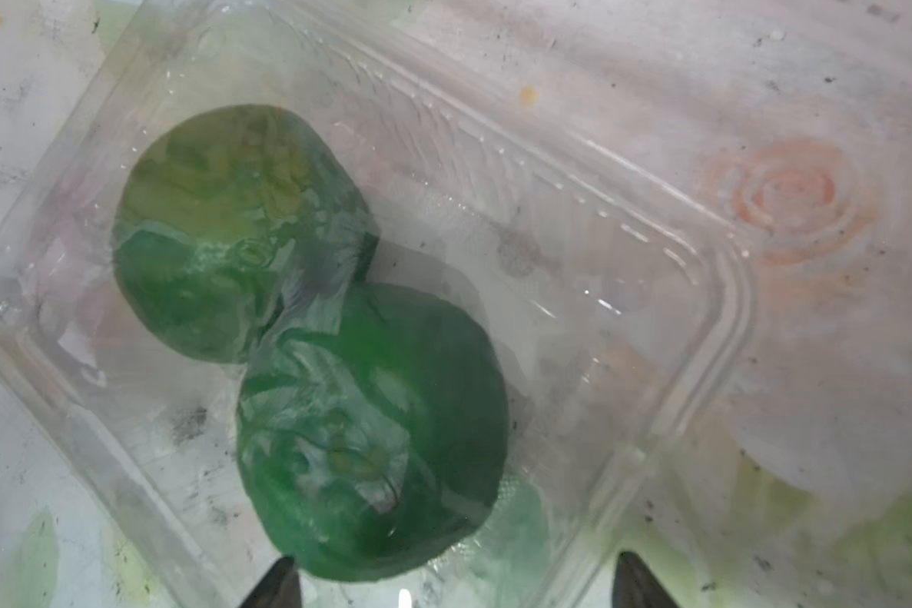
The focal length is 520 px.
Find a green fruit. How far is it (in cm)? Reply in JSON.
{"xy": [376, 420], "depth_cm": 12.0}
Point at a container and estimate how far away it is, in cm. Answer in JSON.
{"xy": [596, 270], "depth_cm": 16.4}
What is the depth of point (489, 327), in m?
0.17
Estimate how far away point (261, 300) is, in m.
0.14
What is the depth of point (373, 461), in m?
0.12
